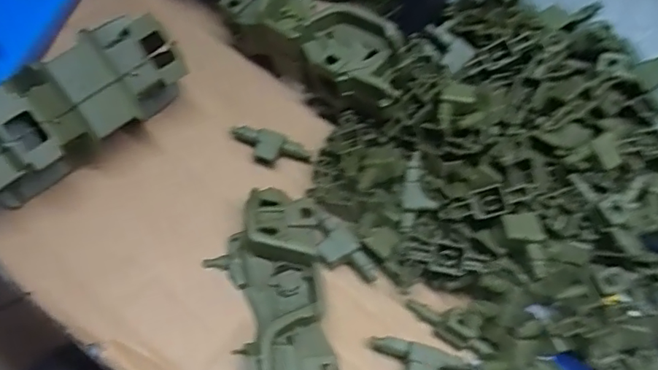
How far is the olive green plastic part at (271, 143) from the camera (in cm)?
42.4
